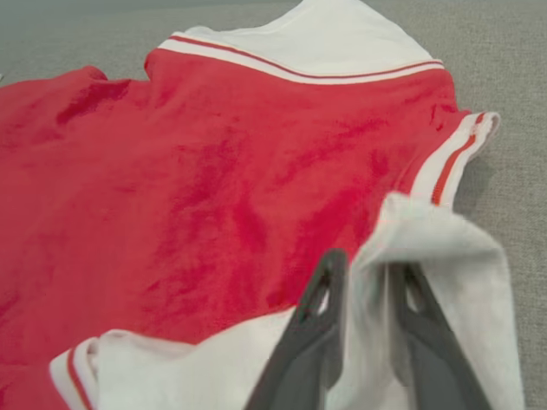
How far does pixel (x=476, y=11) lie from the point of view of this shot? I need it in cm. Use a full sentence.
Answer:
The distance between the lens and pixel (x=476, y=11) is 25.6 centimetres.
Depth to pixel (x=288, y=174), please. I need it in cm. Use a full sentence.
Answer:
The photo places pixel (x=288, y=174) at a depth of 18.8 centimetres.
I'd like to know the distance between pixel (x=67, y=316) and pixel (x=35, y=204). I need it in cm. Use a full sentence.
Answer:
The Euclidean distance from pixel (x=67, y=316) to pixel (x=35, y=204) measures 7.5 centimetres.
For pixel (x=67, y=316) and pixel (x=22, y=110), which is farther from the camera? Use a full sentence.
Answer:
Comparing pixel (x=67, y=316) with pixel (x=22, y=110), the object at greater depth is pixel (x=22, y=110).
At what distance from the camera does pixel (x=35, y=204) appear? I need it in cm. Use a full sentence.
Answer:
In this image, the depth of pixel (x=35, y=204) is roughly 22.8 centimetres.
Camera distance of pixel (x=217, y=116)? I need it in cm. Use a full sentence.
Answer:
The range from the camera to pixel (x=217, y=116) is 22.7 centimetres.
